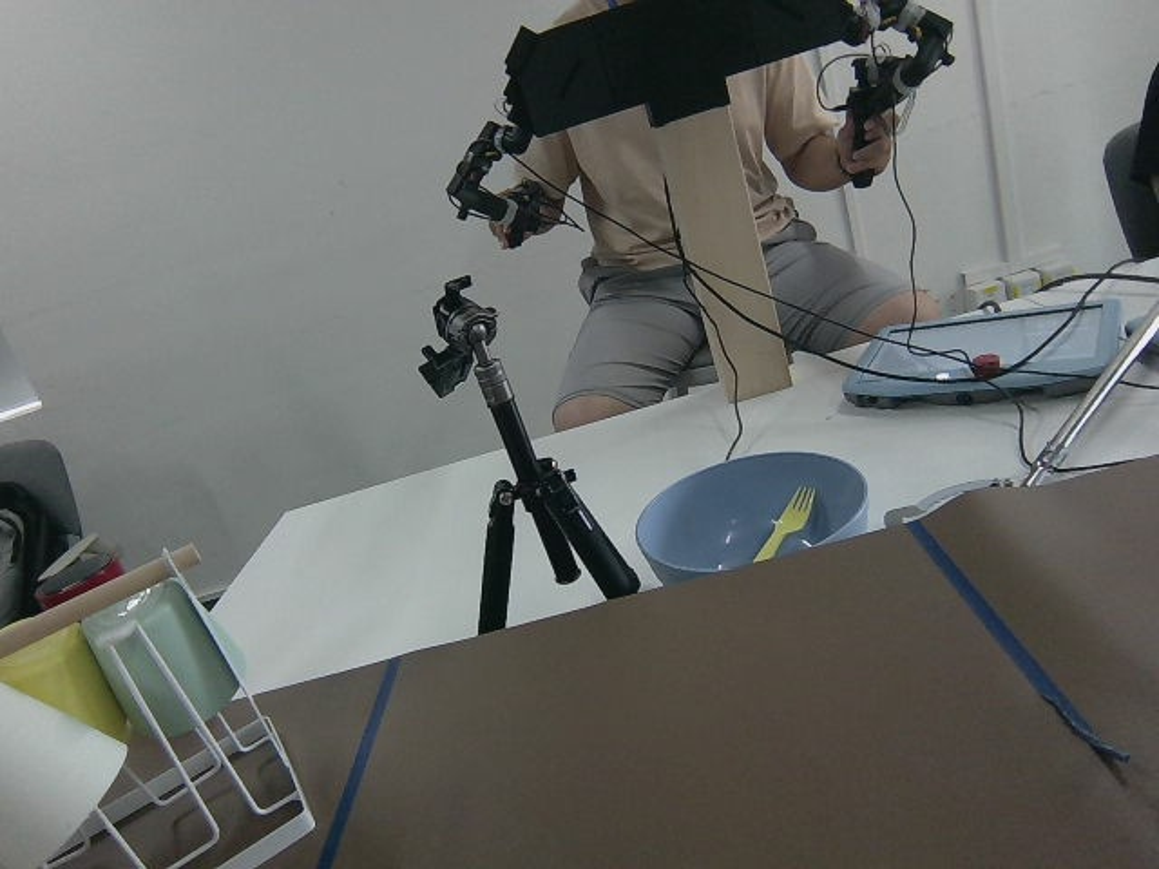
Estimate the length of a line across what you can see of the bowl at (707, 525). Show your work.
Real span: about 19.4 cm
Opposite edges: (638, 539), (864, 480)
Span in the image = sqrt((864 - 638)^2 + (539 - 480)^2) = 234 px
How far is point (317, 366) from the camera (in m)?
2.517
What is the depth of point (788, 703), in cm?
47.6
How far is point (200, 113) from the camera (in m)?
2.249
